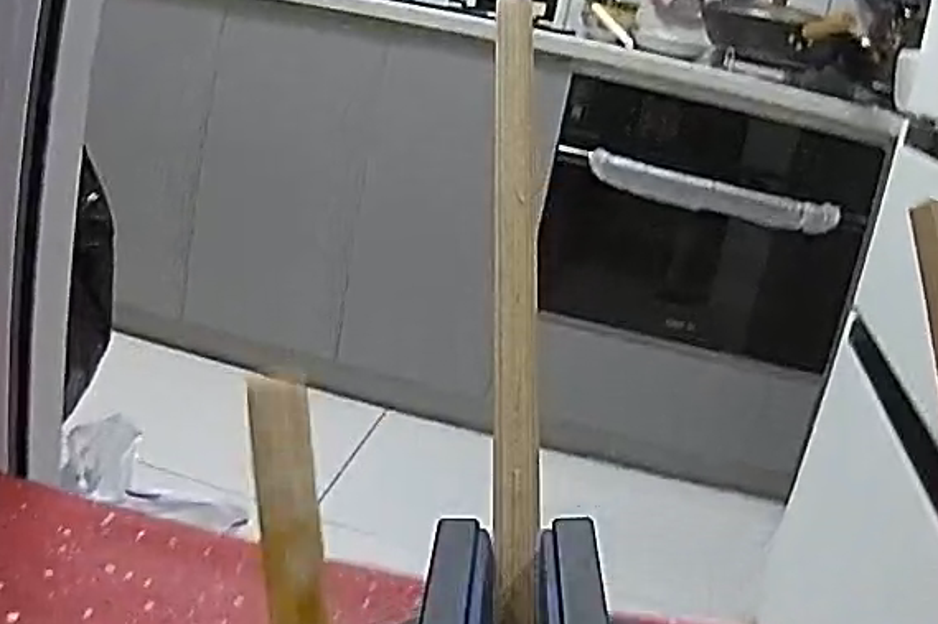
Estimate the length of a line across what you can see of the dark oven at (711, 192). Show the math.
Real size ≈ 44.2 cm
Opposite edges: (677, 342), (731, 108)
Apparent size = sqrt((731 - 677)^2 + (342 - 108)^2) = 240 px
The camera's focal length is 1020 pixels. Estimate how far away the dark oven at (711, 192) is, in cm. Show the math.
Depth = focal length * real size / apparent size = 1020 * 44.2 / 240 = 187.8 cm
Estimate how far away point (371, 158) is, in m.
1.88
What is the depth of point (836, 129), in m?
1.75
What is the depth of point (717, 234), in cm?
182.0
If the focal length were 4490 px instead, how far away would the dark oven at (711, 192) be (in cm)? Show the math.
Depth = focal length * real size / apparent size = 4490 * 44.2 / 240 = 826.9 cm
